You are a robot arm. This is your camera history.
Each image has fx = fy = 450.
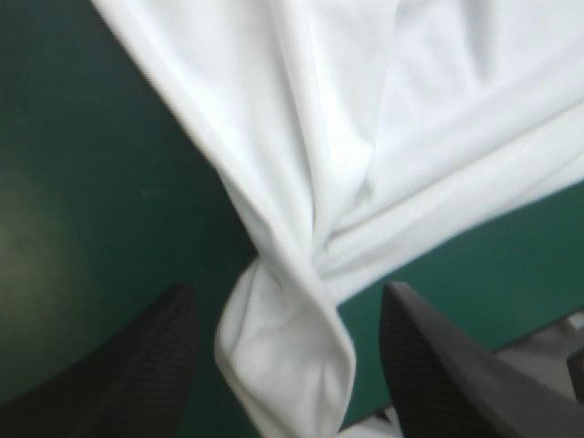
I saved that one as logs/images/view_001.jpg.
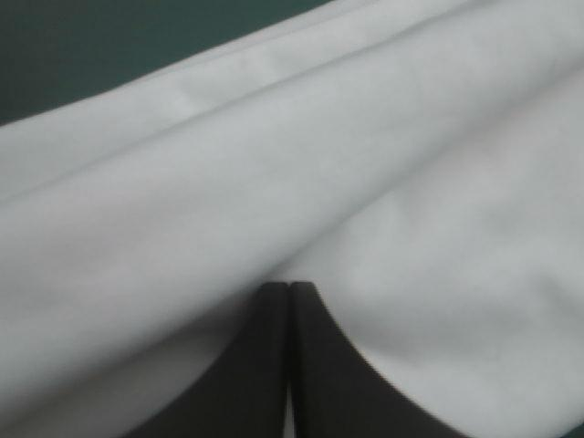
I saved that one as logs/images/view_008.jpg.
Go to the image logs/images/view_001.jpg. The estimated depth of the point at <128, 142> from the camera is 6.4 inches.
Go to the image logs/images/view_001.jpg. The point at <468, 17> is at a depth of 7.4 inches.
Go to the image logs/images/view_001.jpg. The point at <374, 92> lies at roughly 7.1 inches from the camera.
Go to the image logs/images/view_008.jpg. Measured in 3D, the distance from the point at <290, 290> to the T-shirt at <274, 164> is 1.4 inches.
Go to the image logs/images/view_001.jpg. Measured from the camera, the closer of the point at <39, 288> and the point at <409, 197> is the point at <39, 288>.
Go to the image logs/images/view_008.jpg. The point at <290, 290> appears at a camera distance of 4.5 inches.
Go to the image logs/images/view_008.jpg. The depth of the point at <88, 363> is 4.1 inches.
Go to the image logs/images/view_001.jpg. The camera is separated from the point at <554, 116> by 8.1 inches.
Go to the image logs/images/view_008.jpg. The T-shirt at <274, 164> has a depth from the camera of 5.0 inches.
